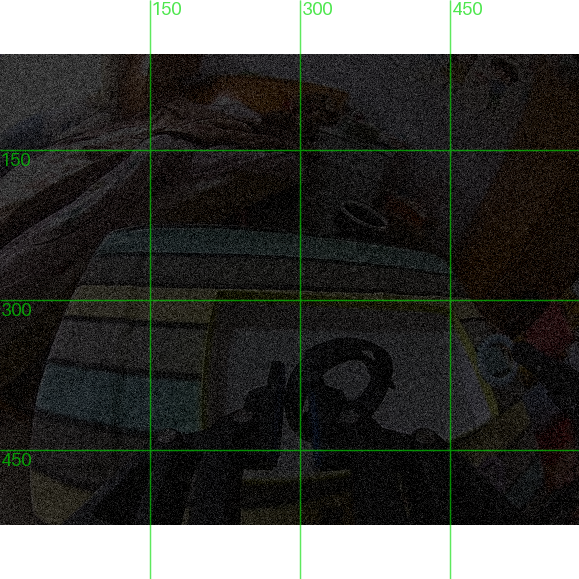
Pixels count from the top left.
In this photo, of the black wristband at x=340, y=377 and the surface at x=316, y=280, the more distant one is the surface at x=316, y=280.
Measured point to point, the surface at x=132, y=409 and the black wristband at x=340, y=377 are 18cm apart.
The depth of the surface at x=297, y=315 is 23cm.
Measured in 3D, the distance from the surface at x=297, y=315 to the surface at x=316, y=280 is 7cm.
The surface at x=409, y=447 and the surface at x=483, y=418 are 22cm apart.
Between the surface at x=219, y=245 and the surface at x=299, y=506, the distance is 29cm.
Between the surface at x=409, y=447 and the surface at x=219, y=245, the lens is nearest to the surface at x=409, y=447.
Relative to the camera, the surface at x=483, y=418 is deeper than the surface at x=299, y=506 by 5cm.
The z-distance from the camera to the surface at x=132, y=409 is 14cm.
